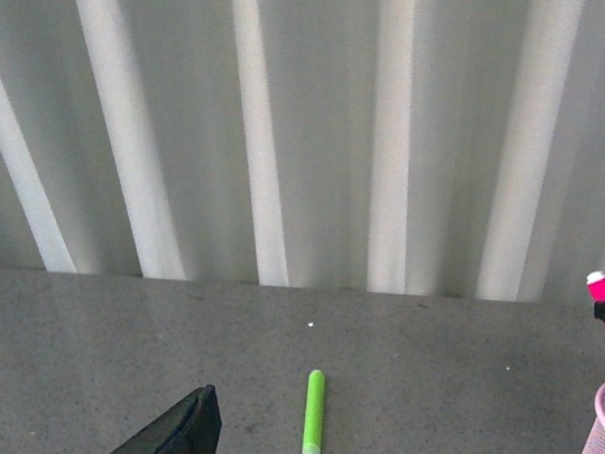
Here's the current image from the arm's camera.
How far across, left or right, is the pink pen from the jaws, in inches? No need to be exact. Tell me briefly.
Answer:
Looks like 5 inches right.
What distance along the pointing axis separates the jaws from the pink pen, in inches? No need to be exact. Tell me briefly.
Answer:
Still 8 inches.
